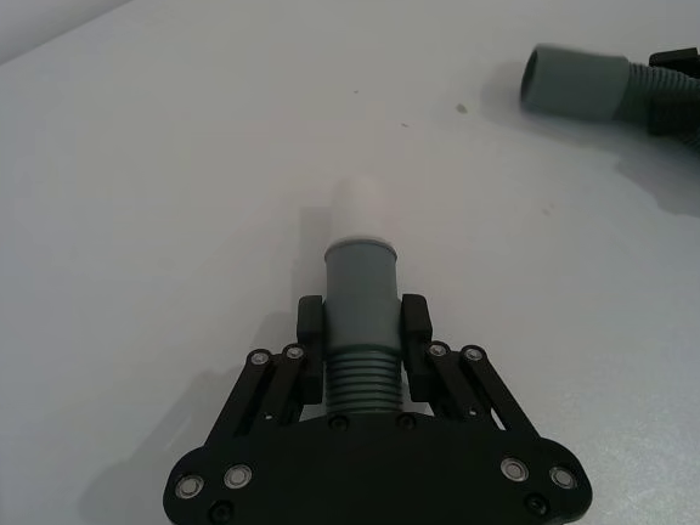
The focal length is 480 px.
Please give distance of the point at (x=472, y=380) from the point at (x=451, y=148). Give it in millimetres. Tell me briefly.
Answer:
Close to 117 mm.
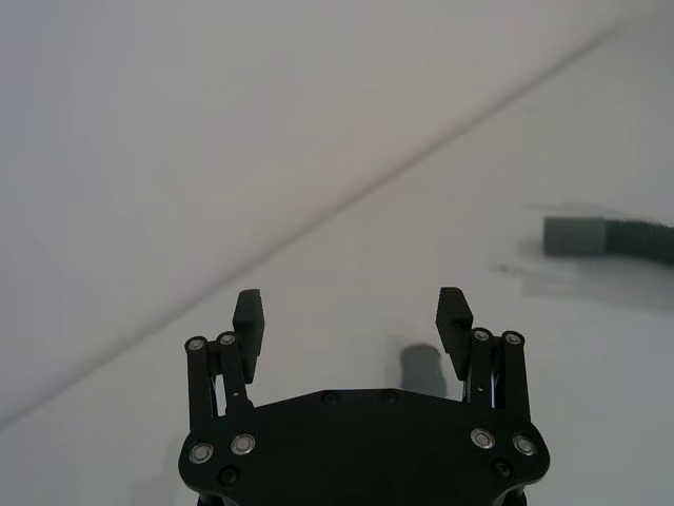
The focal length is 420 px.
Please give distance of the point at (x=537, y=463) from the point at (x=569, y=177). Give it in millimetres. Tell me briefly.
Answer:
Close to 374 mm.
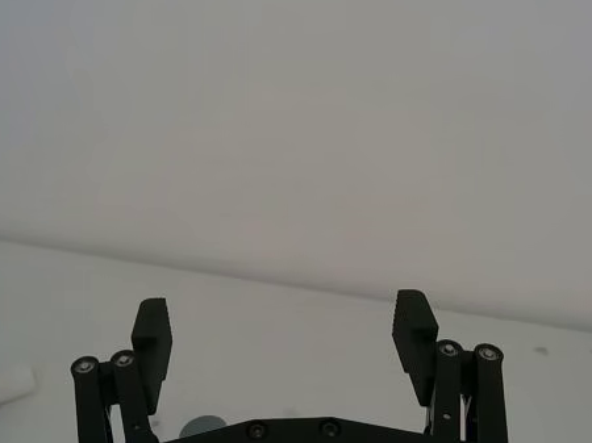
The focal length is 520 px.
Please give distance of the point at (x=157, y=235) from the point at (x=467, y=203). Give it in millimetres. Tell me briefly.
Answer:
Close to 251 mm.
